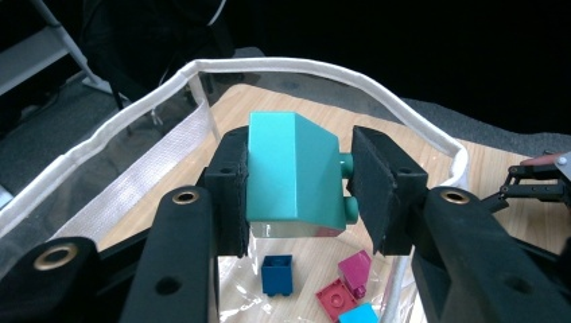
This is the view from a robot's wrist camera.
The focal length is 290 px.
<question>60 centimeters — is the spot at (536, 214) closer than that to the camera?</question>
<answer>yes</answer>
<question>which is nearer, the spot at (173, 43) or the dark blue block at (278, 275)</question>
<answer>The dark blue block at (278, 275) is the nearer one.</answer>
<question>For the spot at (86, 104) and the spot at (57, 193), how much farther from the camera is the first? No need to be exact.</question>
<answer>My estimate is 157 centimeters.</answer>
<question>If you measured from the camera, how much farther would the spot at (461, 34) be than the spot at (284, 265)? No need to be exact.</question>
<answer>The spot at (461, 34) sits 44 centimeters further back.</answer>
